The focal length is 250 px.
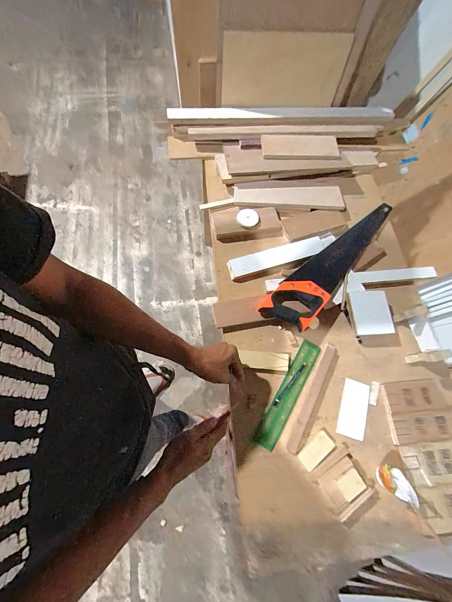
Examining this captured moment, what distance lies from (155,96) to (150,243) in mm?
1227

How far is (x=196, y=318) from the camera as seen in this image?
4.688 ft

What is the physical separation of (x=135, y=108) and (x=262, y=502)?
2.435 meters

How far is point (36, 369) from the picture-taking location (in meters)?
0.212

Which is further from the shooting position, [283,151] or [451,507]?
[283,151]

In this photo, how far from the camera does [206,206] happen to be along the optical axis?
701mm

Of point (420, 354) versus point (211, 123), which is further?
point (211, 123)

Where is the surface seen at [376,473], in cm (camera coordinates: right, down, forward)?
(30.7, 35.1, 51.2)

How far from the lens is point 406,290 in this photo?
66.4cm

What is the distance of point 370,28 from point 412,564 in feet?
5.739

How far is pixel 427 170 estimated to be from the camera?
106.6 cm

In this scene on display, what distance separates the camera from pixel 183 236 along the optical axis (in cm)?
158.3

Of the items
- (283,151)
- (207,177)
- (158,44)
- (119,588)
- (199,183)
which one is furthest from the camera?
(158,44)

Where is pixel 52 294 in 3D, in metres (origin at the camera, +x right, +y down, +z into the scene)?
(-0.214, -0.008, 0.311)

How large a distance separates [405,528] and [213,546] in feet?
3.039

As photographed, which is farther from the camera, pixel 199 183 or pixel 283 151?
pixel 199 183

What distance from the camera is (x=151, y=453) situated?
0.583m

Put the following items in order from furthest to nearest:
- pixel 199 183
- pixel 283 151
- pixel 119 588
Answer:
1. pixel 199 183
2. pixel 119 588
3. pixel 283 151

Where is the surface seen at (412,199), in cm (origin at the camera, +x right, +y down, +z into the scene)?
(80.8, -43.9, 109.4)

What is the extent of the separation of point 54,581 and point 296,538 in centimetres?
41.3

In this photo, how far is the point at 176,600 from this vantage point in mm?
999

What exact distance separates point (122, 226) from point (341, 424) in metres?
1.600

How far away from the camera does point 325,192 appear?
70.4 centimetres
